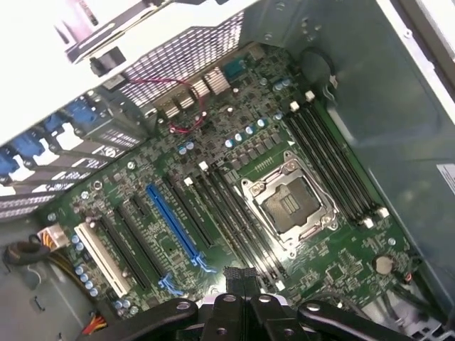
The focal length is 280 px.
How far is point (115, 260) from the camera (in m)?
0.304
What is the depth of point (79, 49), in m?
0.246
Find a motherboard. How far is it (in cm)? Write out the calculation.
Position in the image: (264, 190)
Opposite edges: (102, 300), (349, 149)
Size in pixels = √((349 - 102)² + (300 - 149)²) = 289 px
True size ≈ 31.9 cm
Distance from the camera = focal length · true size / size in pixels = 280 · 31.9 / 289 = 30.9 cm
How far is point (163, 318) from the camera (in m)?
0.091
